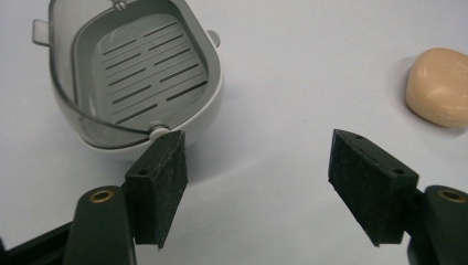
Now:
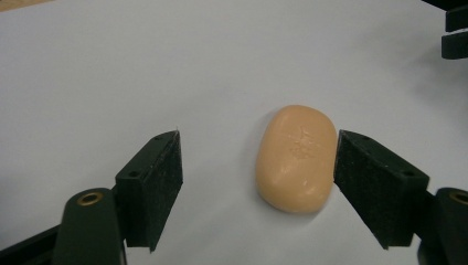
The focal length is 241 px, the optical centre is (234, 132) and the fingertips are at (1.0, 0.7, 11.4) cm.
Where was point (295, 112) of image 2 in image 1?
[441, 51]
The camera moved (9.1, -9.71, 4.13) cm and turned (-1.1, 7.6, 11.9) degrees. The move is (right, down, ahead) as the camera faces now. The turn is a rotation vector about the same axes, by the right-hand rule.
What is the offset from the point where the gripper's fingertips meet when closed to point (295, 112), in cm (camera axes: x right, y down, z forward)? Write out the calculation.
Match in image 1: (441, 51)
Lens distortion: small
With the camera's turn undone = (441, 51) rotated by (1.1, -7.6, -11.9) degrees = (373, 19)
Shift in y = 19 - 112 = -93 px
Pixels from centre = 19 - 132 = -113 px
Depth = (focal length * move down - pixels from centre * move ahead) / shift = (241 * (-9.71) - (-113) * 4.13) / (-93) = (-2340.11 - (-466.69)) / (-93) = -1873.42 / (-93) = 20.1 cm
Right of the camera = (x - centre x) * depth / focal length = (295 - 234) * 20.1 / 241 = 5.1 cm
Down from the camera = (y - centre y) * depth / focal length = (112 - 132) * 20.1 / 241 = -1.7 cm
From the fingertips = (right, down, depth) - fingertips = (5.1, -1.7, 20.1) - (1.0, 0.7, 11.4) = (4.1, -2.4, 8.7) cm
Would the fingertips close on that exact spot? no
